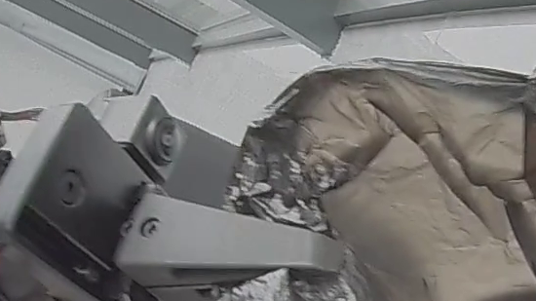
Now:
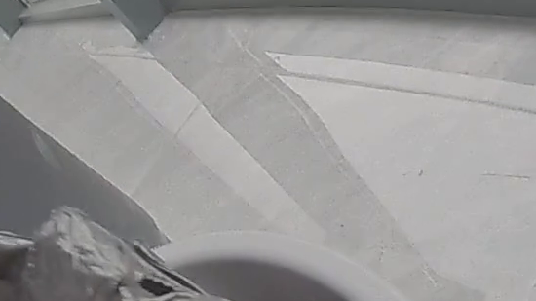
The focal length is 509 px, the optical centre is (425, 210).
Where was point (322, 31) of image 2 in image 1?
[496, 32]
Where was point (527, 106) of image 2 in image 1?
out of view
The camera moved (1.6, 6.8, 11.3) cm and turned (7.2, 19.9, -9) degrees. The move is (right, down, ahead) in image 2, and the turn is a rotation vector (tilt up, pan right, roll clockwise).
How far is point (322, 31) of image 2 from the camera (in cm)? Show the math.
Same point in image 1: (496, 32)
Lens distortion: too large to triangulate
Depth ≈ 66.8 cm
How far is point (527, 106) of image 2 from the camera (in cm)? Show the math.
Same point in image 1: out of view, so can't triangulate
Depth ≈ 46.5 cm
